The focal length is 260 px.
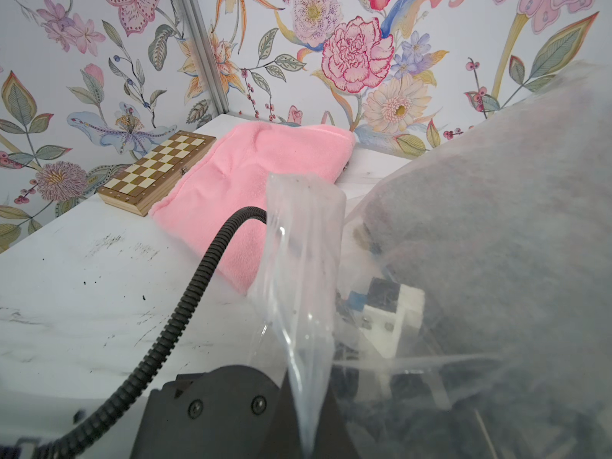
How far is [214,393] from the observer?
0.355 feet

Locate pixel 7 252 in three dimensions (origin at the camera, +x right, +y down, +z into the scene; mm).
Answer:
(-544, 39, 464)

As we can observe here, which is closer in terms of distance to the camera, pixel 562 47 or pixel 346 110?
pixel 562 47

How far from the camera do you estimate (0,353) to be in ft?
1.119

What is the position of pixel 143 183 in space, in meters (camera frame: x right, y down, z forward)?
(-0.330, -0.088, 0.515)

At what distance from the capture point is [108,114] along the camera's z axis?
589 millimetres

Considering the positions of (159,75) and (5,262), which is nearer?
(5,262)

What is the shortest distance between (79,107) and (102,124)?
0.051 meters

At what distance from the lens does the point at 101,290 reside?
394 mm

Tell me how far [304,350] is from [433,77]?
54.0 cm

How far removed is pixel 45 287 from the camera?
406 mm

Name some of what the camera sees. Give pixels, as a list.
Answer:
- vacuum bag [304, 245]

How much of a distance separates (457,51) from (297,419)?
1.821 feet

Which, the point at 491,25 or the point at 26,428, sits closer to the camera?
the point at 26,428

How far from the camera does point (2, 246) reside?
1.666 ft

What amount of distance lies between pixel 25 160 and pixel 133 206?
9.64 inches

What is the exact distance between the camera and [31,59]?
45.6 cm

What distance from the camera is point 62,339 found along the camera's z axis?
0.347 metres
